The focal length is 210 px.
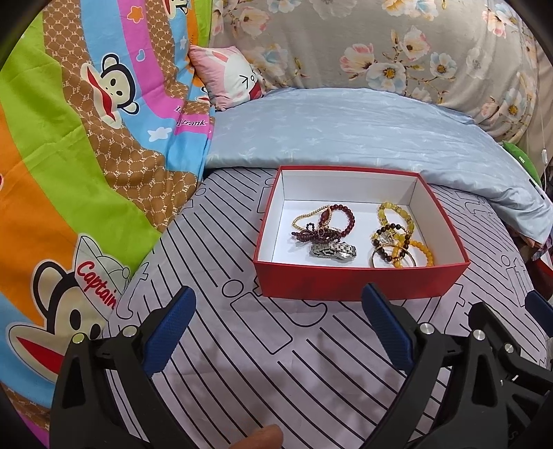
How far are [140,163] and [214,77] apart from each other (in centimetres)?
60.0

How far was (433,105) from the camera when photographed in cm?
77.3

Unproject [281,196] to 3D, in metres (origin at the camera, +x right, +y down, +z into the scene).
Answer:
(0.007, -0.042, 0.319)

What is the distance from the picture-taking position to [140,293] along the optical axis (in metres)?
0.232

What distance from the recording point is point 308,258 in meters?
0.261

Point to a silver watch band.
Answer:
(334, 251)

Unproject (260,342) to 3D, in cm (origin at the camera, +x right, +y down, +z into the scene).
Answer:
(-1.7, 11.8, 18.8)

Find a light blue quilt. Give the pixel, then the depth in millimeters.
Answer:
(346,131), 492 millimeters

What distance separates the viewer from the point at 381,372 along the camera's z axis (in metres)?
0.149

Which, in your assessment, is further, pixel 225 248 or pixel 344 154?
pixel 344 154

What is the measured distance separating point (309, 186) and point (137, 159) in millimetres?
346

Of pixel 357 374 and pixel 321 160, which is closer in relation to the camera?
pixel 357 374

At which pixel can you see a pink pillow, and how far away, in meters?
[228, 76], 0.723 meters

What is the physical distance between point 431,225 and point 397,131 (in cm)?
40.2

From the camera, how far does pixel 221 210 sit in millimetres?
347

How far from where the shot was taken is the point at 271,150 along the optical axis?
0.423 meters

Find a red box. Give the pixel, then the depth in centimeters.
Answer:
(359, 282), 18.2 centimeters

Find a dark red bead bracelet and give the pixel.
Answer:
(342,216)

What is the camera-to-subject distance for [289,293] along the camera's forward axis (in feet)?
0.702

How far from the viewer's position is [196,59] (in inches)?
25.35

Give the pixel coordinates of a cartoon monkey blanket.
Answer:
(69, 173)

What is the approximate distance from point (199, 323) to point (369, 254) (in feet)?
0.722

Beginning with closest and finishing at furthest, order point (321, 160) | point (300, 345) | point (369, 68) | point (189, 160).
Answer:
point (300, 345) → point (321, 160) → point (189, 160) → point (369, 68)
